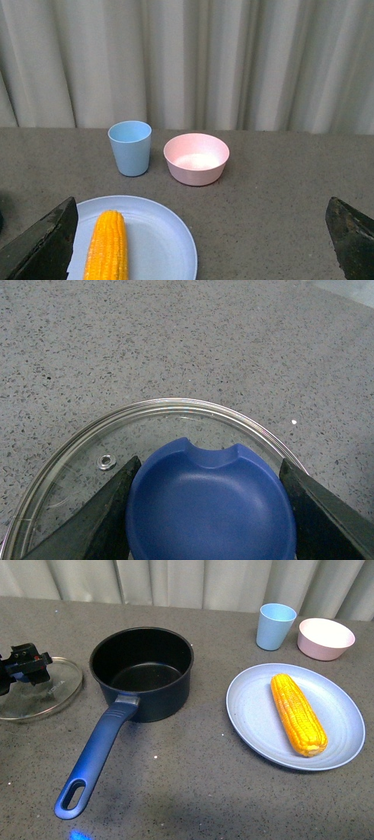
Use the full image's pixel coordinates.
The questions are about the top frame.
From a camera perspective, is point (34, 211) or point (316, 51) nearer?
point (34, 211)

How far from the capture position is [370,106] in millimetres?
693

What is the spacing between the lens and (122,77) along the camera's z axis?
645 mm

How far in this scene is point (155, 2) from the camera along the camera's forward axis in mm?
591

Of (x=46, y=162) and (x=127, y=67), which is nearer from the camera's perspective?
(x=46, y=162)

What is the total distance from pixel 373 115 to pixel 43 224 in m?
0.769

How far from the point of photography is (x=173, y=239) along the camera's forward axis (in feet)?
1.376

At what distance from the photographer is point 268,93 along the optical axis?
0.687 meters

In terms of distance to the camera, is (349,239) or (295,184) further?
(295,184)

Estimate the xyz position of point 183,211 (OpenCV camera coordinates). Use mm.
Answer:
(-7, 114, 488)

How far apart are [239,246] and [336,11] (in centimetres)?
48.9

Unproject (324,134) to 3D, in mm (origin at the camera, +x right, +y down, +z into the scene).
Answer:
(313, -11, 705)

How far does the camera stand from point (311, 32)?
639 millimetres

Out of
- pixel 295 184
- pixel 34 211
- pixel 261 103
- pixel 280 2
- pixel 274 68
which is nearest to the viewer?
pixel 34 211

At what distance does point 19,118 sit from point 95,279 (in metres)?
0.543

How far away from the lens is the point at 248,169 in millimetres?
586

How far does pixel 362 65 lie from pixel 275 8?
0.233 m

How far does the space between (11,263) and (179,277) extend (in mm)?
339

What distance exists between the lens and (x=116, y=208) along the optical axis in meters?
0.464

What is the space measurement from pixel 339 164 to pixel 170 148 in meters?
0.332

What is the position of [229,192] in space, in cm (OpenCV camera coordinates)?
(7.3, 9.0, 52.7)

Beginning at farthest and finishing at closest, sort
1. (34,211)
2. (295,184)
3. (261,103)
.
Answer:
(261,103), (295,184), (34,211)

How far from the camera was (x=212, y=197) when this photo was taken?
0.514 meters
